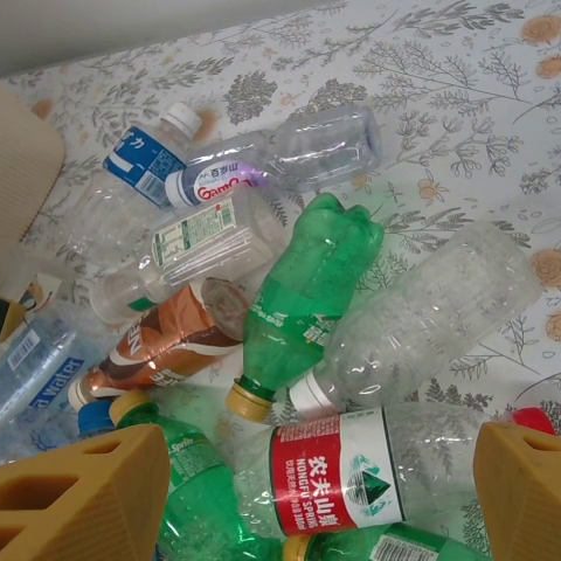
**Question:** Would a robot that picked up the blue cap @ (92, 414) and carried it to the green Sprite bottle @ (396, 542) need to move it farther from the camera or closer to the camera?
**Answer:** closer

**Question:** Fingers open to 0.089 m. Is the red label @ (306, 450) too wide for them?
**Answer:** nope

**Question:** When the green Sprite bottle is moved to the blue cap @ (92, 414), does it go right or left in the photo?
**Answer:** left

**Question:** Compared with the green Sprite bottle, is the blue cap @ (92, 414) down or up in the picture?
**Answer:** up

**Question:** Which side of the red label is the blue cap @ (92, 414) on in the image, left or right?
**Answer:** left

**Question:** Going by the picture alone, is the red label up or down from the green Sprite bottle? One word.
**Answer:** up

